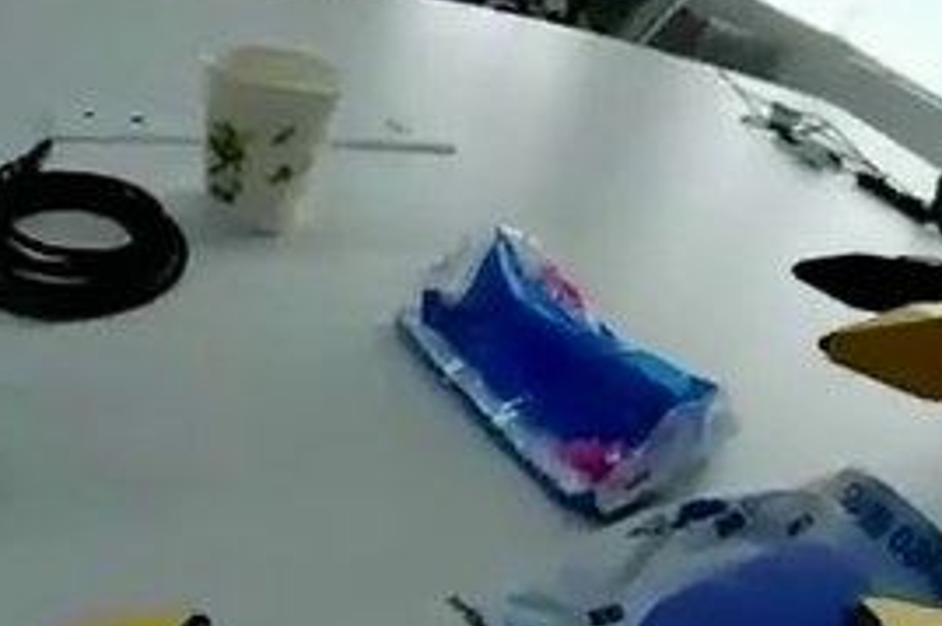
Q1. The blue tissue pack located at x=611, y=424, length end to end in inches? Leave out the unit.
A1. 5.6

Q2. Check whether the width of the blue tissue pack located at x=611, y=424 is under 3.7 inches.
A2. yes

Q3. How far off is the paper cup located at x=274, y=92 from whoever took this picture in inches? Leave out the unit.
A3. 12.3

